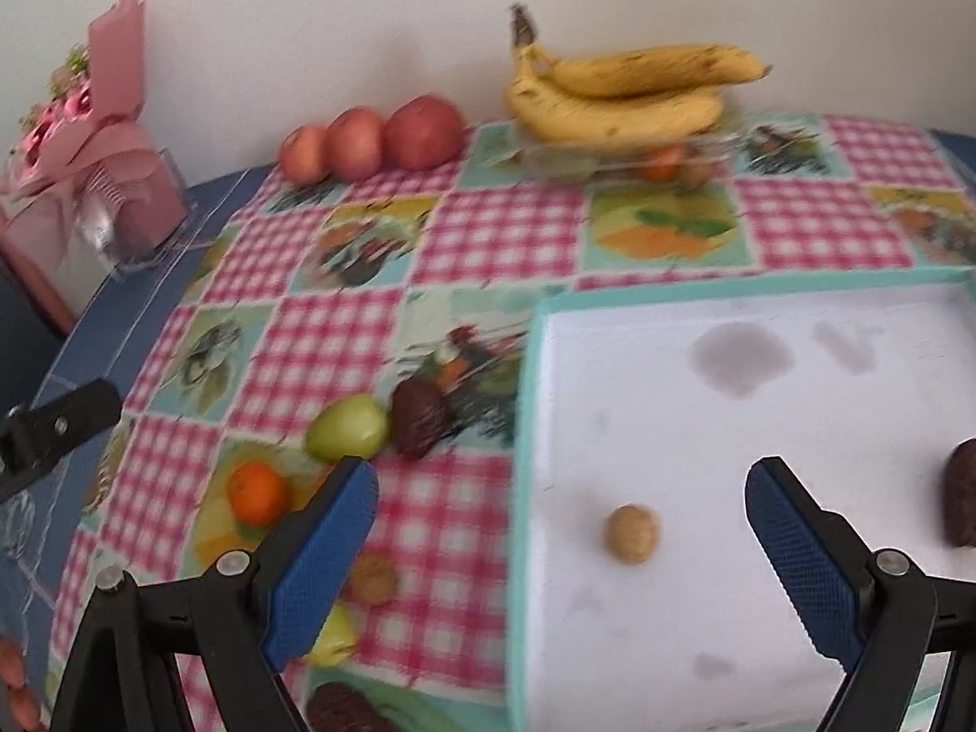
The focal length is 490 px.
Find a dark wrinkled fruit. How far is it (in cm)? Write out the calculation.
Location: (417, 411)
Edges: (419, 377), (419, 457)
Size in pixels = 457 - 377 = 80 px
Real size ~ 4.3 cm
Distance = focal length * real size / size in pixels = 490 * 4.3 / 80 = 26.3 cm
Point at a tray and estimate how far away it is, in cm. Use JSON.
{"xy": [686, 650], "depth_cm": 17.3}
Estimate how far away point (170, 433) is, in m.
0.29
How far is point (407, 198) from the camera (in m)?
0.42
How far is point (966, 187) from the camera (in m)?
0.34
